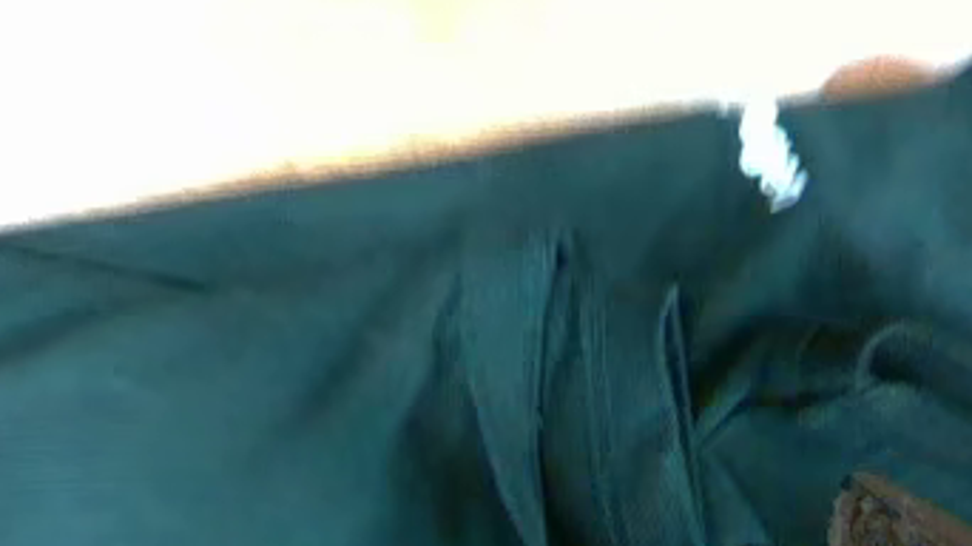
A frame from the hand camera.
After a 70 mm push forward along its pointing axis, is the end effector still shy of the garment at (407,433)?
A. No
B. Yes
B
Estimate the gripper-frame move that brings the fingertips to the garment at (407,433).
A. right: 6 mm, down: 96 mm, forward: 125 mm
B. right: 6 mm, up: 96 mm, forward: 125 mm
A
